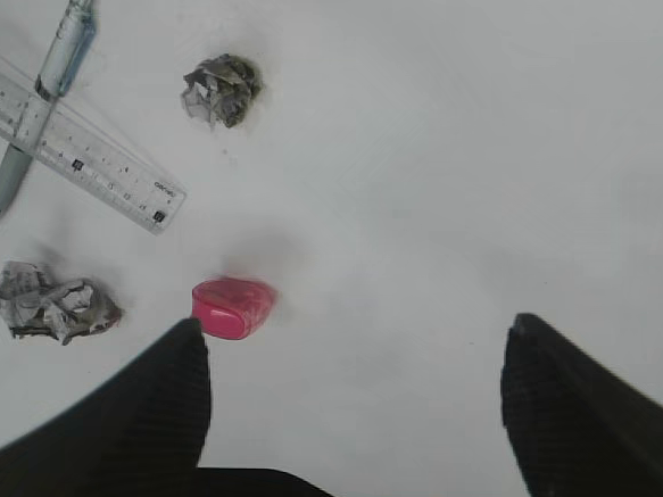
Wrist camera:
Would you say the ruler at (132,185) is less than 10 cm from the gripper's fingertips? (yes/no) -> no
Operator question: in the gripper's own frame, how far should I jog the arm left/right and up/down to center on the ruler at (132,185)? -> left by 11.7 cm, then down by 4.0 cm
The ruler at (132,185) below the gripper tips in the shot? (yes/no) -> no
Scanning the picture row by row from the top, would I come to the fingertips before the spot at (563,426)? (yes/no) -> yes
